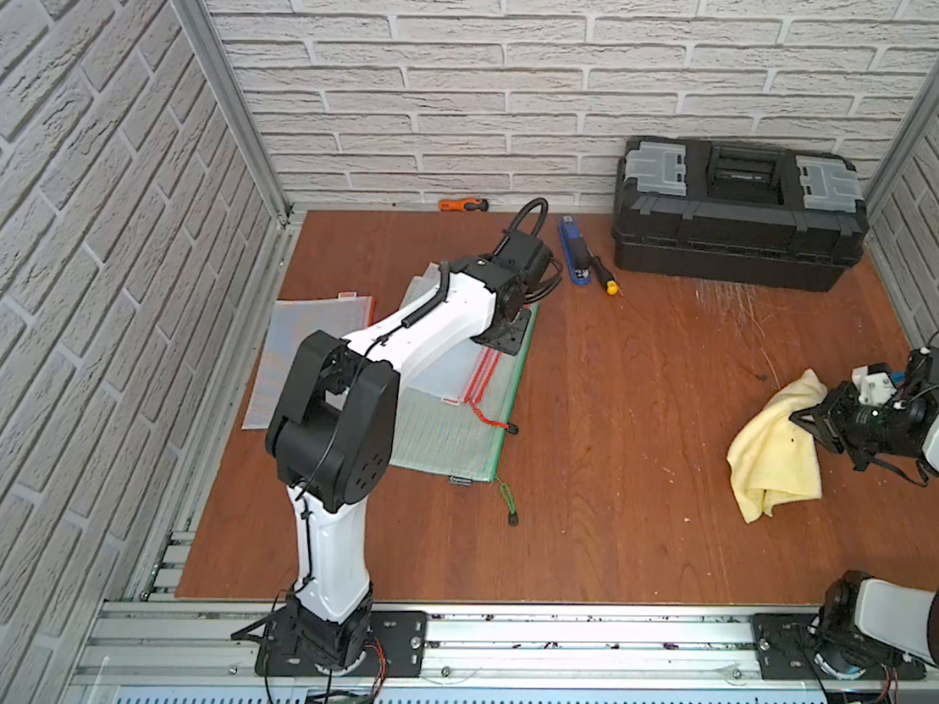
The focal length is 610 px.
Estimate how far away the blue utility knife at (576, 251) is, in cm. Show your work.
Endpoints: (566, 215), (587, 287)
Actual span ≈ 14.4 cm
Span in the image = √((587 - 566)² + (287 - 215)²) = 75 px
Depth = focal length × actual span / span in the image = 610 × 14.4 / 75 = 117.1 cm
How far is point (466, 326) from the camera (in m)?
0.644
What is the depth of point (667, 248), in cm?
103.3
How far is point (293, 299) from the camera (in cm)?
108.7
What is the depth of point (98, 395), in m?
0.760
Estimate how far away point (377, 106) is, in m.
1.090
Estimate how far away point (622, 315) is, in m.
1.078
